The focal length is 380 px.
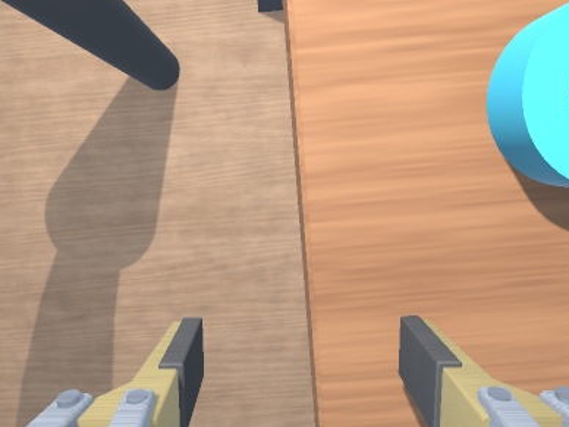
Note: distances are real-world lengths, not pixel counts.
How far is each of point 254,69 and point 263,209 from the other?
307mm

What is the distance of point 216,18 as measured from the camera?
79.8cm

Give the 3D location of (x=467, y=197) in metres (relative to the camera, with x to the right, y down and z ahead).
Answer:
(0.065, -0.006, 0.139)

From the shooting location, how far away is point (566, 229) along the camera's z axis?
0.466 ft

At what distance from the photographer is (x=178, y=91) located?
0.817 m

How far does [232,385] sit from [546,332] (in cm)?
88.3

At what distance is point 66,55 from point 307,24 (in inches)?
34.27

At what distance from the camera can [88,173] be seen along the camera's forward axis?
835 mm

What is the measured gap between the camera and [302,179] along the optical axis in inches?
5.39

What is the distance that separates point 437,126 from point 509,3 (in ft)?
0.154

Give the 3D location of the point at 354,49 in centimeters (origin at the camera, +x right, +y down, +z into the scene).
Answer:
(2.4, -5.7, 13.0)

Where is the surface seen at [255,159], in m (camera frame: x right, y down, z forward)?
(-0.065, -0.122, 0.845)

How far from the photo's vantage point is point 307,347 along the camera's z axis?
35.95 inches

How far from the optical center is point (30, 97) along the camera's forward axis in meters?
0.806

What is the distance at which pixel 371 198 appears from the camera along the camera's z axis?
0.452 ft

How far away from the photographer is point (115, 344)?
2.936ft
